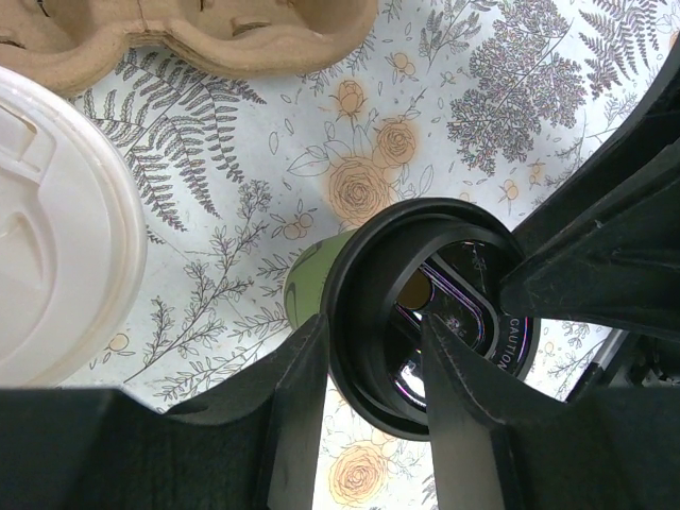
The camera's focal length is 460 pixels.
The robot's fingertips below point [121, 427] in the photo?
No.
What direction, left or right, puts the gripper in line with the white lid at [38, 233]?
For the white lid at [38, 233], it's left.
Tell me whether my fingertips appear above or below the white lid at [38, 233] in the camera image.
The fingertips appear below the white lid at [38, 233] in the camera image.
